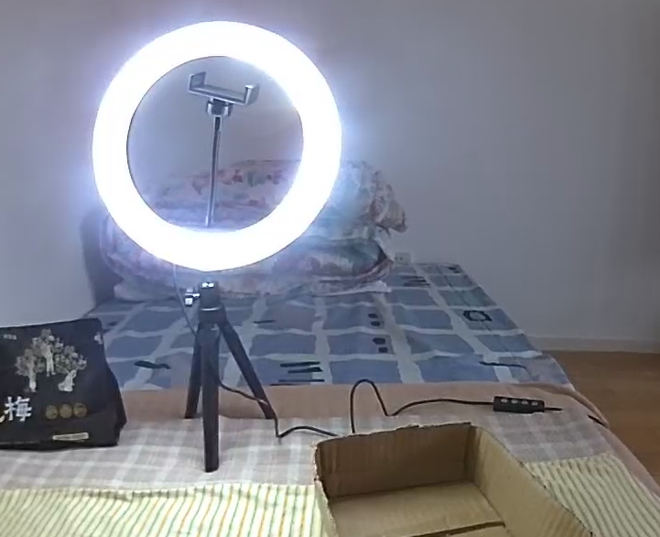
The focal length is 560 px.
The camera depth at point <75, 421> is 60.9 cm.
The camera depth at point <79, 533> is 44.4 cm.
The camera depth at point <348, 113> is 173.0 cm.
The camera depth at point <140, 426> is 66.2 cm.
